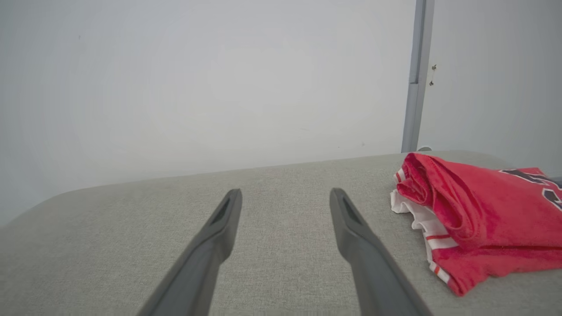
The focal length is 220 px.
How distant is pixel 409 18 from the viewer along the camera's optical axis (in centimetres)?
44.9

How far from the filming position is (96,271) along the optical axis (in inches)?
10.99

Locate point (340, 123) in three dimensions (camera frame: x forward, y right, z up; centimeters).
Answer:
(56.8, 16.1, 8.7)

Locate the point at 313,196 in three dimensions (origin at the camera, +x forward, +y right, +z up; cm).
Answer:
(33.2, 5.2, -6.0)

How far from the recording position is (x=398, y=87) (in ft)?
1.702

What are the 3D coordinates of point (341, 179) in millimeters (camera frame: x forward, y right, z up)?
(359, 103, -37)

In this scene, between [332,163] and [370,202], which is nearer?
[370,202]

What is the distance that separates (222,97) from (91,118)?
39.4 cm

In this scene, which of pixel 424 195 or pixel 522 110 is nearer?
pixel 424 195

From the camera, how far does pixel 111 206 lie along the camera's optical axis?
0.423 m

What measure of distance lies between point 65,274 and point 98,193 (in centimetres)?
25.6

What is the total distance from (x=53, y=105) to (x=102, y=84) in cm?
19.3

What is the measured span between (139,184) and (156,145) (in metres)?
0.173

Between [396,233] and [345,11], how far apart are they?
43.9 cm

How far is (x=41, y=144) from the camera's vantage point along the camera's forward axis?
2.155ft

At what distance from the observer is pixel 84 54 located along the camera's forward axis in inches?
20.33

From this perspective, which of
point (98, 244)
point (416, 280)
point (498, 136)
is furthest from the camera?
point (498, 136)

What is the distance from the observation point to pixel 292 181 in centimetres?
37.8

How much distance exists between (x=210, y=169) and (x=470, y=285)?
2.002ft

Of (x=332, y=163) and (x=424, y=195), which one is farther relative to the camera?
(x=332, y=163)

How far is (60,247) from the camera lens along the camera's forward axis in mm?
342

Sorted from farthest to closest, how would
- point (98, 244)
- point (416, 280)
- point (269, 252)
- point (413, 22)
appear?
point (413, 22)
point (98, 244)
point (269, 252)
point (416, 280)

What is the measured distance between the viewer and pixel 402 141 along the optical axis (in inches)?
23.06
